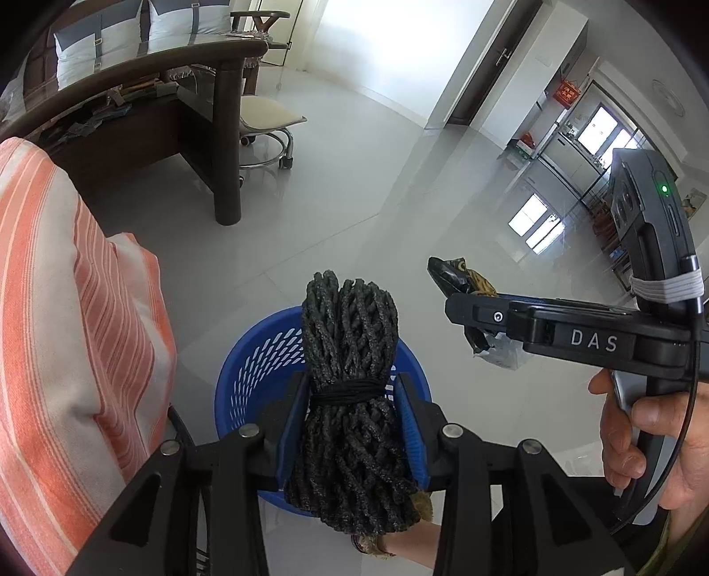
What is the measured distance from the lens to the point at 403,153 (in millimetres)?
1224

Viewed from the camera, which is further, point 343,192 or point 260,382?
point 343,192

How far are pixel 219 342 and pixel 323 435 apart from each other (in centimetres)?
47.8

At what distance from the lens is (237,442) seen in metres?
0.07

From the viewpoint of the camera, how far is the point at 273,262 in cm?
63.6

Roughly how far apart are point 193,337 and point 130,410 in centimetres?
42.3

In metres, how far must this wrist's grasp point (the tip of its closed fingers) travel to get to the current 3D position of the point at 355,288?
0.04

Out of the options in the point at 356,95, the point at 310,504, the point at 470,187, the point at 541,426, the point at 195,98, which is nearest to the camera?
the point at 310,504

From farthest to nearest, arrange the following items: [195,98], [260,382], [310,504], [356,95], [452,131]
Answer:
1. [452,131]
2. [356,95]
3. [195,98]
4. [260,382]
5. [310,504]

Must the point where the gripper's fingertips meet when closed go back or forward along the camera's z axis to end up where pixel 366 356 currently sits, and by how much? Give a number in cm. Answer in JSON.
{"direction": "back", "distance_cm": 1.9}

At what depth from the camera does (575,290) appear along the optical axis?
119.5 cm

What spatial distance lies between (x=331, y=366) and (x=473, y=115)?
3246mm

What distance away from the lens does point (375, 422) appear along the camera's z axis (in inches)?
3.66

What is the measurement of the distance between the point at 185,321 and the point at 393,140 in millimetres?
1377

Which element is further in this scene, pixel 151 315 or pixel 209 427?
pixel 209 427

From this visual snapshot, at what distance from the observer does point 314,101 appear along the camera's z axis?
1.34 meters

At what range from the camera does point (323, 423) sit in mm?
95

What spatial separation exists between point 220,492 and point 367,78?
2.41 m

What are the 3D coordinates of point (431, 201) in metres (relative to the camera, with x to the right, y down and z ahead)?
(0.340, -0.436, 1.037)

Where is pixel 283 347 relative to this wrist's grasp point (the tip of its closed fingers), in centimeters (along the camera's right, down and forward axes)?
(-9.0, 2.2, 23.5)

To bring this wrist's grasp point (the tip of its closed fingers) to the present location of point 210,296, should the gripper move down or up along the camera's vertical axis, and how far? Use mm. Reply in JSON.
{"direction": "up", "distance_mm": 57}

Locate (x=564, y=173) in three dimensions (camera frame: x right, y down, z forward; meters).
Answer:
(3.538, -2.190, 3.014)

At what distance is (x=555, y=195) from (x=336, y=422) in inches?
137.72

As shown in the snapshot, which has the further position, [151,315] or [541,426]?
[541,426]

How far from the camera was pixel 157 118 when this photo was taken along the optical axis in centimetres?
45.8

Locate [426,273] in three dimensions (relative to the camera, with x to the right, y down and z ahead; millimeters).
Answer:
(230, -99, 793)

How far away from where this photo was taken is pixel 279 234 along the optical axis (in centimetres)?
68.5
